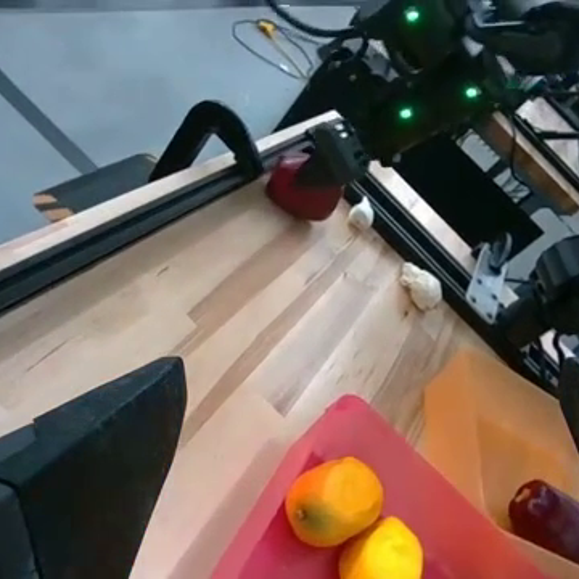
If the yellow lemon-like fruit at [383, 555] and the dark red apple at [555, 523] got mixed up and traded places, where would the dark red apple at [555, 523] sit relative to the yellow lemon-like fruit at [383, 555] afterward, left or right?
Left
Suppose the yellow lemon-like fruit at [383, 555] stays put and the dark red apple at [555, 523] is blown away from it. Would the dark red apple at [555, 523] drift to the right in the photo?
Yes
